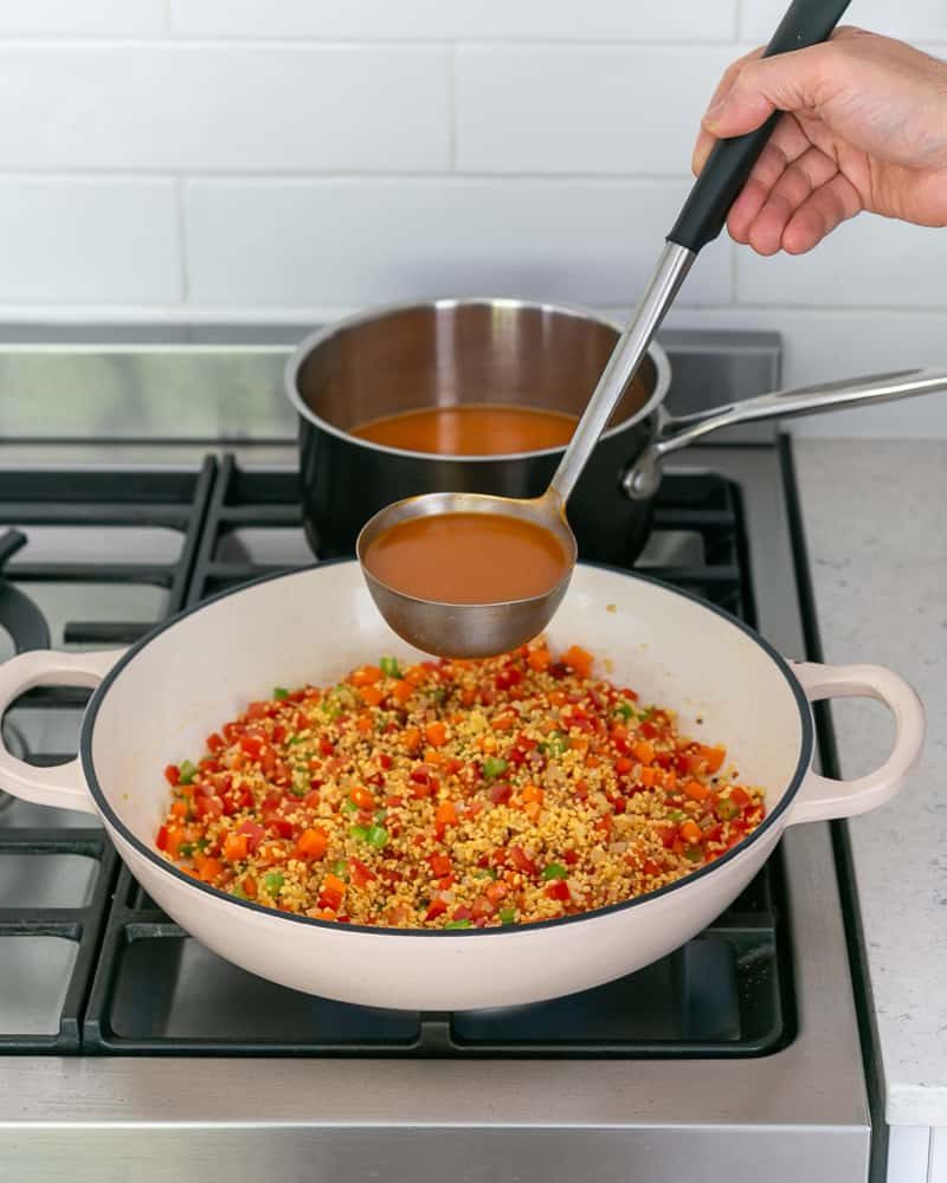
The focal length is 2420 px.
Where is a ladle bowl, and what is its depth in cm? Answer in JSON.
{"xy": [469, 618], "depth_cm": 105.4}
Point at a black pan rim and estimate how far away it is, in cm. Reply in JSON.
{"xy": [494, 930], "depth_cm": 90.7}
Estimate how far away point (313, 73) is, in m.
1.322
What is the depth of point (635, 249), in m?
1.366
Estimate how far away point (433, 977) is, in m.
0.920
